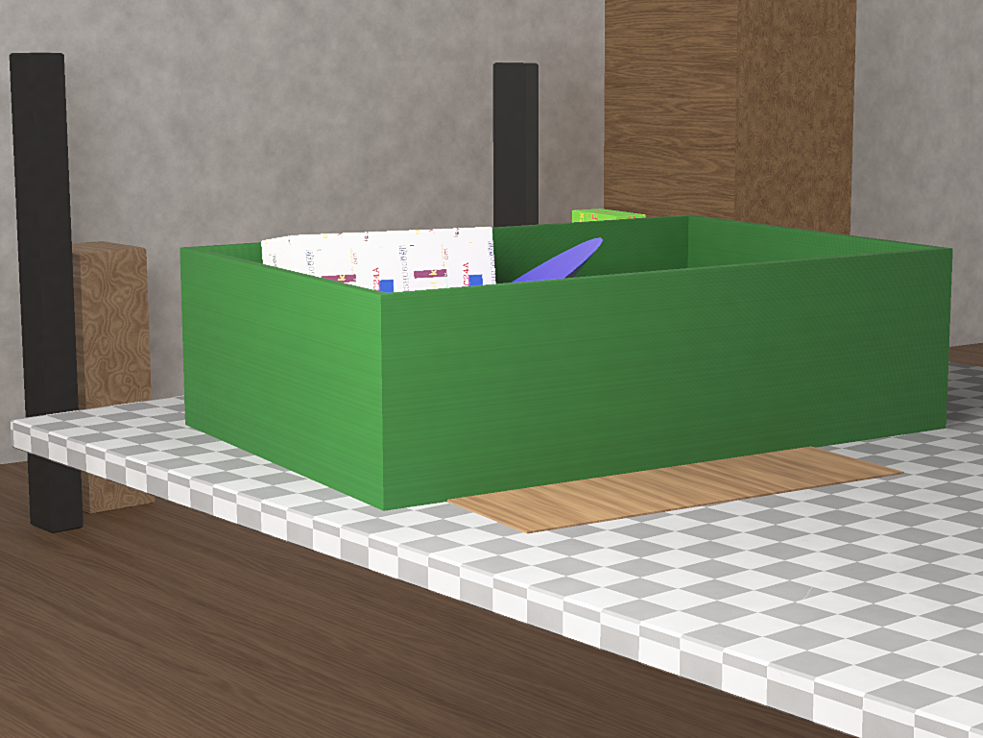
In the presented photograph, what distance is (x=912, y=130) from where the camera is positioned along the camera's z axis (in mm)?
6036

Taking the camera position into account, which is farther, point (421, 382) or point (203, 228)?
point (203, 228)

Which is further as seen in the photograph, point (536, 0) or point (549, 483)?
point (536, 0)

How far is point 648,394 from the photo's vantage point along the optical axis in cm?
163.5

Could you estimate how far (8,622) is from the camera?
132.50 inches

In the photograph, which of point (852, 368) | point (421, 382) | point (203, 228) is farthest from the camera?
point (203, 228)

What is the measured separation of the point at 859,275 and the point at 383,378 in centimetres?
48.7

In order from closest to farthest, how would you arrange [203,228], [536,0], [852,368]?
[852,368], [203,228], [536,0]

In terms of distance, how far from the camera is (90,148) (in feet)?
15.119

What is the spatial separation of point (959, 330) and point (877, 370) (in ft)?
15.273

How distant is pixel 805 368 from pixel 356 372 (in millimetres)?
430

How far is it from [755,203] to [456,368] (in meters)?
3.306

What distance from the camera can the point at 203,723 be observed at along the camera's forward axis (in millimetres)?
2871

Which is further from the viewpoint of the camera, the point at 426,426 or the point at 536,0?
the point at 536,0

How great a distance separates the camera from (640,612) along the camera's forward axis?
4.099 ft

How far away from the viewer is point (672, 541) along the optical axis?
1.423 m

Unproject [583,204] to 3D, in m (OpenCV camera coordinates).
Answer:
(0.255, -0.459, 5.402)

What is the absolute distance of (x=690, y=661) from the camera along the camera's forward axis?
3.932 ft

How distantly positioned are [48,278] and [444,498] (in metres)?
2.499

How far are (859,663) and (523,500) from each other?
0.445m

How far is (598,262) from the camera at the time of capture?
206.3 cm

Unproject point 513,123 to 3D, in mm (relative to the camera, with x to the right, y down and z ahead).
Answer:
(46, -518, 4094)

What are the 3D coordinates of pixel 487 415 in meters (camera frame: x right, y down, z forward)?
(-0.003, 0.037, 1.554)
